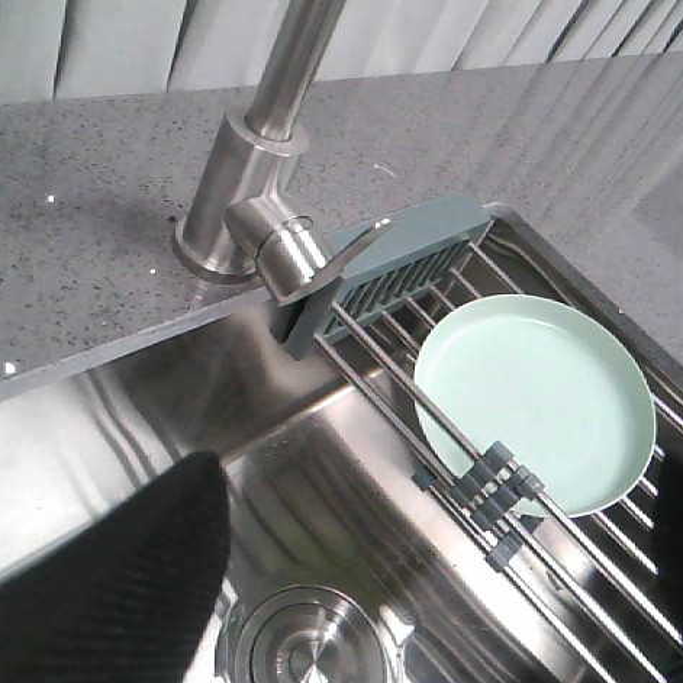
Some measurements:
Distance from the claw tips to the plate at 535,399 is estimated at 441 millimeters.
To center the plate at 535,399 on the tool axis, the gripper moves 76 millimeters right and 193 millimeters down.
